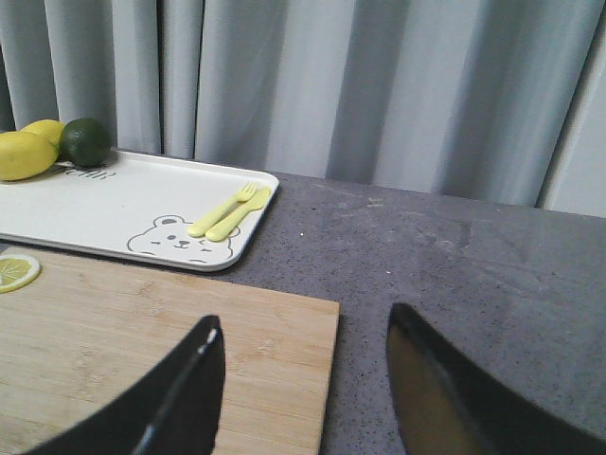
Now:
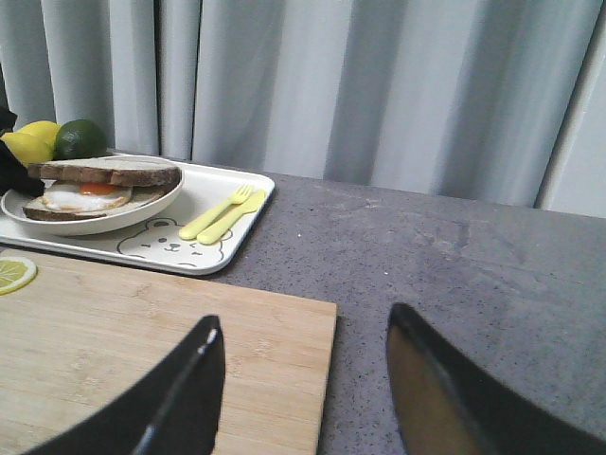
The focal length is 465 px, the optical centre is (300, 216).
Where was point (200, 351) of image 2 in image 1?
on the gripper
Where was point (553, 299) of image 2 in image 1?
[555, 298]
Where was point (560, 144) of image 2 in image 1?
[562, 144]
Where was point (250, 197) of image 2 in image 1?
[255, 195]
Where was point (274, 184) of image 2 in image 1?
[278, 182]
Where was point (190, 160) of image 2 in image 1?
[193, 159]
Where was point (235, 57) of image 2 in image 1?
[237, 56]
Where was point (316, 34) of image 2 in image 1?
[319, 34]
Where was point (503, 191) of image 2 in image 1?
[505, 190]
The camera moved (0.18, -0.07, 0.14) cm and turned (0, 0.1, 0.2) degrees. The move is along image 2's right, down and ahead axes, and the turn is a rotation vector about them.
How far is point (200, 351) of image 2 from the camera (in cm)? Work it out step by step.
In image 1: it moves with the camera, so can't triangulate
Depth by eye ≈ 9.2 cm
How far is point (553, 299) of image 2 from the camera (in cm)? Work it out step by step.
In image 1: (555, 298)
Lens distortion: small
Corrected for the turn = (555, 298) rotated by (0, -0.1, -0.2) degrees = (554, 297)
Parallax in y = 297 - 299 = -2 px, too small to triangulate
Depth by eye ≈ 49.4 cm
